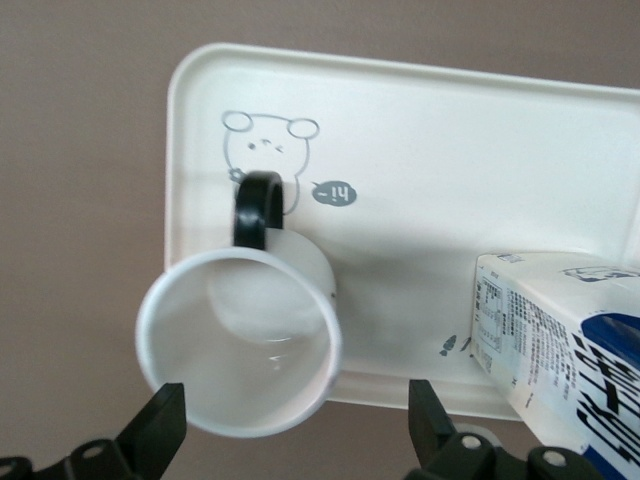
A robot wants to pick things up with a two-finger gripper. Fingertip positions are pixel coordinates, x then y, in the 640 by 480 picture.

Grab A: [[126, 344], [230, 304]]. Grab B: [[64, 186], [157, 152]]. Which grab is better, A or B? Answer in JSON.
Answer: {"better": "A", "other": "misses"}

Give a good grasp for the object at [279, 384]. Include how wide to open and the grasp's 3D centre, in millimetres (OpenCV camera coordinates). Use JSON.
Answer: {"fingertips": [[133, 321], [283, 293]], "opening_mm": 81, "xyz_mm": [-60, 33, 198]}

